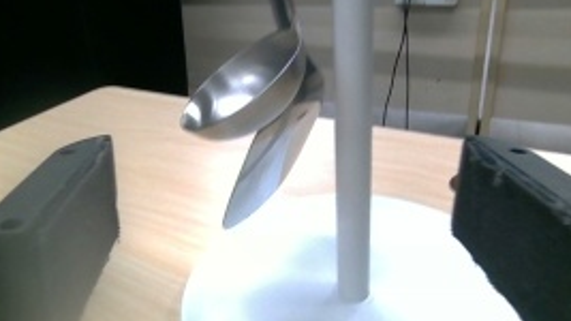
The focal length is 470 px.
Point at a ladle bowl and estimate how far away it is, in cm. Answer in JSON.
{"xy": [259, 63], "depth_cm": 22.8}
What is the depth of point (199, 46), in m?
1.822
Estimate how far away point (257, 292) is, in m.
0.286
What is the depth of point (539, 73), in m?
1.293
